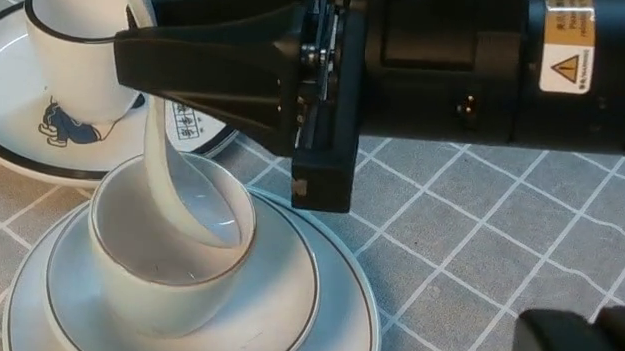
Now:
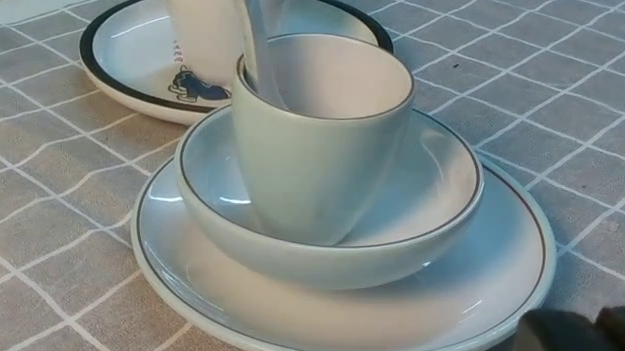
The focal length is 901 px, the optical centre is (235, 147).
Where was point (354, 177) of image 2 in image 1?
[204, 304]
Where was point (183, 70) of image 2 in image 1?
[53, 103]
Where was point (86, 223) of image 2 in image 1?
out of view
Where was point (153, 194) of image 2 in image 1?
[23, 287]
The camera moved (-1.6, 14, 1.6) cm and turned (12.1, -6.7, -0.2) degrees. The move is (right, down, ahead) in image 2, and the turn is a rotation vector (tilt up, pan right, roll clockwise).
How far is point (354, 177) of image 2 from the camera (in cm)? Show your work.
Match in image 1: (204, 304)
Lens distortion: small
With the camera's turn undone = (204, 304) rotated by (-12.1, 6.7, 0.2) degrees = (310, 512)
Disparity in y = 512 - 177 = 335 px
Pixels from centre = 512 - 147 = 365 px
Depth = (focal length * move down - pixels from centre * move ahead) / disparity = (901 * 14 - 365 * 1.6) / 335 = (12614 - 584) / 335 = 12030 / 335 = 35.9 cm
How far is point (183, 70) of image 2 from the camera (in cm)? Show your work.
Match in image 1: (53, 103)
Lens distortion: small
With the camera's turn undone = (53, 103) rotated by (-12.1, 6.7, 0.2) degrees = (159, 294)
Disparity in y = 294 - 70 = 224 px
Pixels from centre = 294 - 147 = 147 px
Depth = (focal length * move down - pixels from centre * move ahead) / disparity = (901 * 14 - 147 * 1.6) / 224 = (12614 - 235.2) / 224 = 12378.8 / 224 = 55.3 cm
